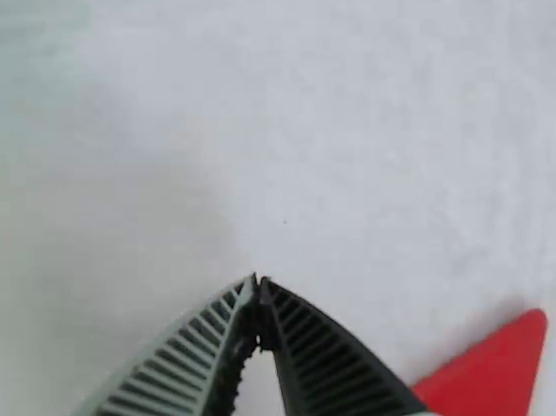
(1) Compute the depth of point (61, 28) in camera coordinates. In millimeters, please. Roughly is fine. Just the number.
Solution: 135
(2) Any idea how far point (61, 28) is from point (221, 283)? In millimeters, please. Roughly is fine. Just the number.
Solution: 91
(3) Estimate how far from the lens point (384, 330) is. In millimeters, please. Roughly is fine. Just the number.
Solution: 146
(4) Between point (356, 231) and point (1, 120), what's the distance? In millimeters, please. Roughly is fine. Just the number.
Solution: 118
(5) Taking depth into account, what's the distance between point (54, 303) and point (126, 217)? In millimeters, please. Roughly is fine. Just the number.
Solution: 46
(6) Guess how far point (54, 303) is from the lens. In millimeters, please. Roughly is fine. Just the number.
Solution: 164
